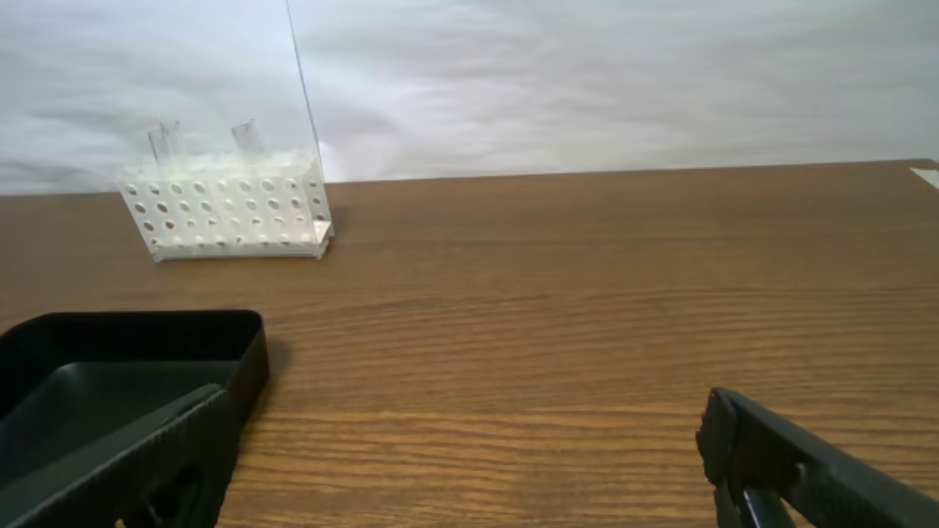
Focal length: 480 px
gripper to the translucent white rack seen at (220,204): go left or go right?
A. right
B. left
B
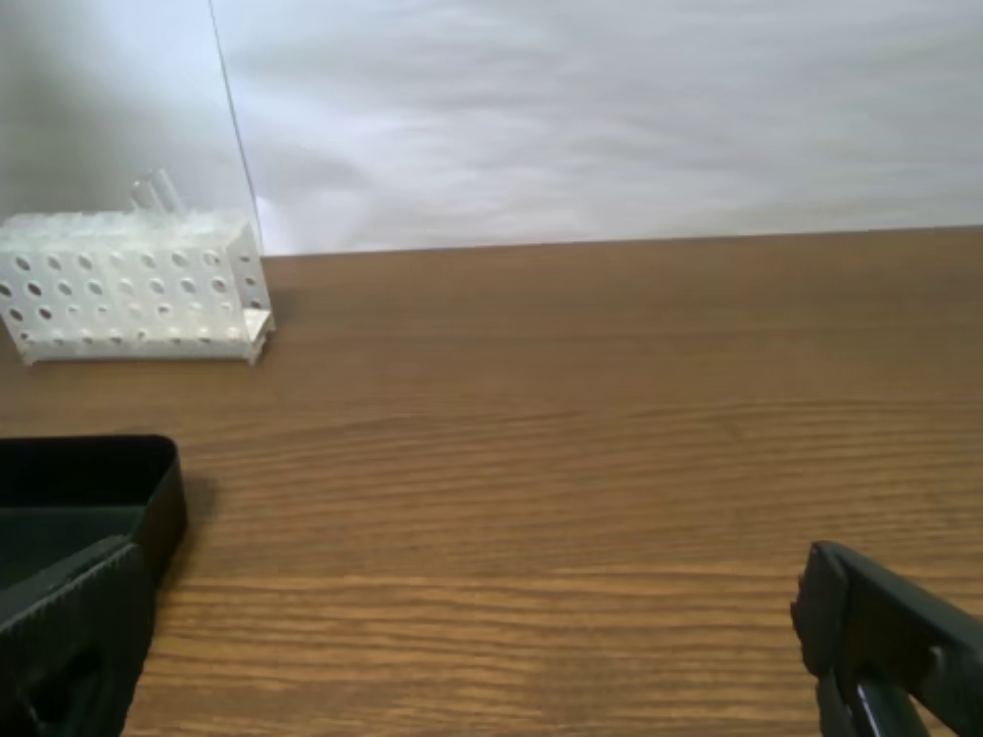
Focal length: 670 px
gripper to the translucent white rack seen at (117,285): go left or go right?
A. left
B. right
A
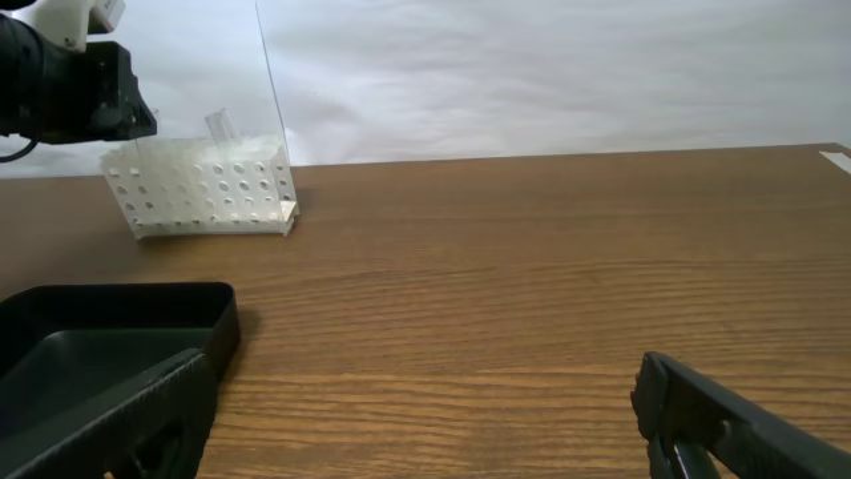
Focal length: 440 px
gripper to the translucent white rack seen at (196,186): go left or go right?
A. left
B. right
A
